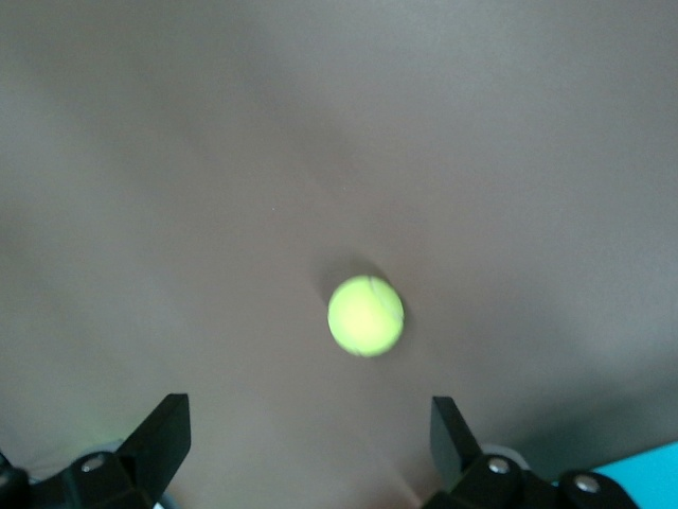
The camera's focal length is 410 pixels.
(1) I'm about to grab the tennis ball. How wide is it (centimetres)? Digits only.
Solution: 6.6
